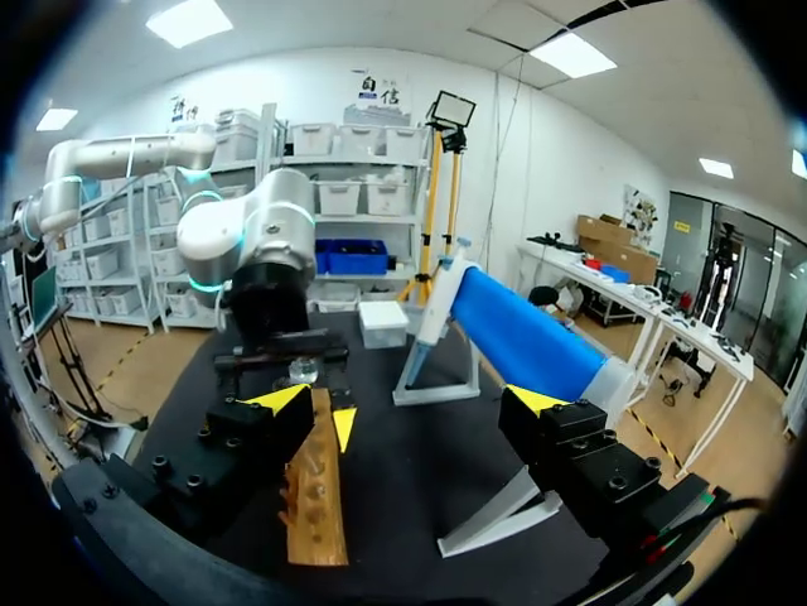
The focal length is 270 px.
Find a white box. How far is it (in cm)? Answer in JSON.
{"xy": [382, 318], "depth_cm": 62.9}
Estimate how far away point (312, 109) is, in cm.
180.5
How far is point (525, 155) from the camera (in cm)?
236.7
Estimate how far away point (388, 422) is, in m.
0.409
